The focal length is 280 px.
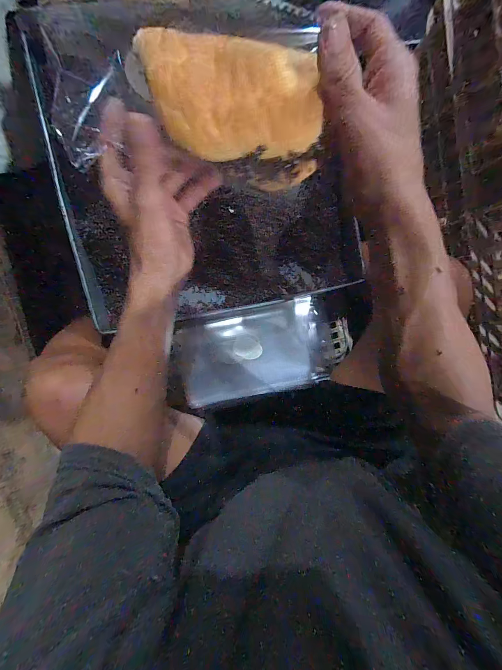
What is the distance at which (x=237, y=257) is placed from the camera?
0.49m

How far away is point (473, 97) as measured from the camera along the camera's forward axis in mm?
346

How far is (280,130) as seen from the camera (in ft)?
0.63

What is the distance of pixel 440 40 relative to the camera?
364mm

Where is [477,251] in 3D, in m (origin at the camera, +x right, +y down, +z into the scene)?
(0.302, -0.111, 0.373)

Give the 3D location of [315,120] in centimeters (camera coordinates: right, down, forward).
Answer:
(4.4, -14.7, 19.1)

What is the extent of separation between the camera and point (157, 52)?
0.607 ft

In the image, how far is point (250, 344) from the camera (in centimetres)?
46.1

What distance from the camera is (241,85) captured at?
0.19 m

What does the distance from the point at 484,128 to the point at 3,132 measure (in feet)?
2.41

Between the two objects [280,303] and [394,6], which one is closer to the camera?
[280,303]

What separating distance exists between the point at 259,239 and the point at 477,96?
324 millimetres

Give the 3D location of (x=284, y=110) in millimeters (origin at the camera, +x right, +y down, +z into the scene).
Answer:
(22, -150, 187)

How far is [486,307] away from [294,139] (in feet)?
1.15

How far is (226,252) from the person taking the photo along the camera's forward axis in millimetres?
478

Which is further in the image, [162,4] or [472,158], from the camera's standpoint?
[162,4]

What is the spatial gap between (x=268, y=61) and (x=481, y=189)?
0.33 meters

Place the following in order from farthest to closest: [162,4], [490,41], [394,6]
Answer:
[394,6] > [162,4] > [490,41]

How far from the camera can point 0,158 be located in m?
0.51

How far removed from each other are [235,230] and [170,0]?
31.8 centimetres

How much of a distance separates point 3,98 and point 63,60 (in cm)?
15.9

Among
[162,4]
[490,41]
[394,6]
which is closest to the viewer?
[490,41]

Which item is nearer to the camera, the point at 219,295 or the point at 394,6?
the point at 219,295
